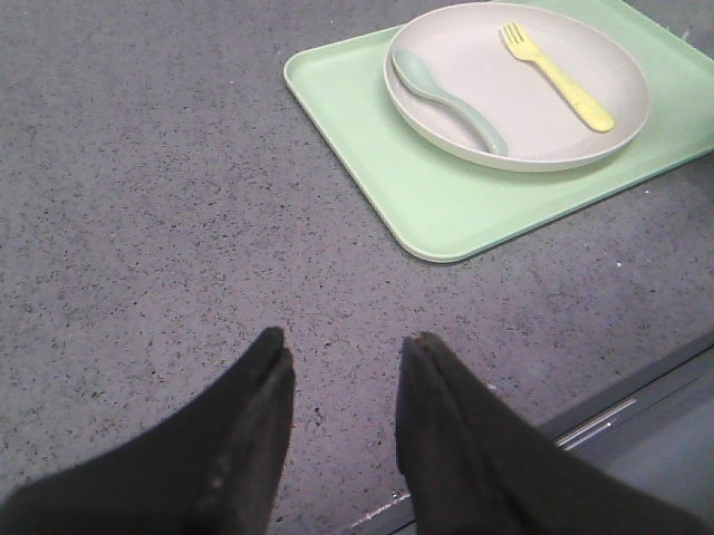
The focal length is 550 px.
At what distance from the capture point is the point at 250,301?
35.7 centimetres

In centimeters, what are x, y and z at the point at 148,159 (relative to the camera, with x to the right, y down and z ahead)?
(-16.6, -6.6, 43.6)

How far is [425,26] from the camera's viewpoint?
520 millimetres

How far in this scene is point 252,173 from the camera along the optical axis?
429mm

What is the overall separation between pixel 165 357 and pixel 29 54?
368mm

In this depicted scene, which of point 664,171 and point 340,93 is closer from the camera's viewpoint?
point 664,171

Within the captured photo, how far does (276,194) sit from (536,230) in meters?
0.195

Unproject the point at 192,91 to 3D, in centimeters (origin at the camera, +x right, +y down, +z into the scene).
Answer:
(-14.8, -13.5, 49.1)

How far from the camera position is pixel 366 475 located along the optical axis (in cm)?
29.2

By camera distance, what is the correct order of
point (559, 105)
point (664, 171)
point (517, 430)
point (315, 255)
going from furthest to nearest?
point (559, 105) → point (664, 171) → point (315, 255) → point (517, 430)

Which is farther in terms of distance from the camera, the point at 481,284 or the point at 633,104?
the point at 633,104

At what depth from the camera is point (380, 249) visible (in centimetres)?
38.7

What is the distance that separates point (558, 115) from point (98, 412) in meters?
0.415

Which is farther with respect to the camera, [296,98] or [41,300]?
[296,98]

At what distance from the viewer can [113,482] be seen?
0.063 meters

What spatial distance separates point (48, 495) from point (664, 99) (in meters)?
0.558

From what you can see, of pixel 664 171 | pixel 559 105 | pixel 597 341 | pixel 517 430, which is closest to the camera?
pixel 517 430

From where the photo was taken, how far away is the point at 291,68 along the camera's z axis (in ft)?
1.648

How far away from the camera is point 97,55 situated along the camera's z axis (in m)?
0.523

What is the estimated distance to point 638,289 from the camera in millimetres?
371

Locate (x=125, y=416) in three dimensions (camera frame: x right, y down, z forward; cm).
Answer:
(-13.0, 9.7, 30.9)

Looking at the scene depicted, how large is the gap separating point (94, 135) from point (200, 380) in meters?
0.247

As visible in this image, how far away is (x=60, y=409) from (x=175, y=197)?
0.166 m
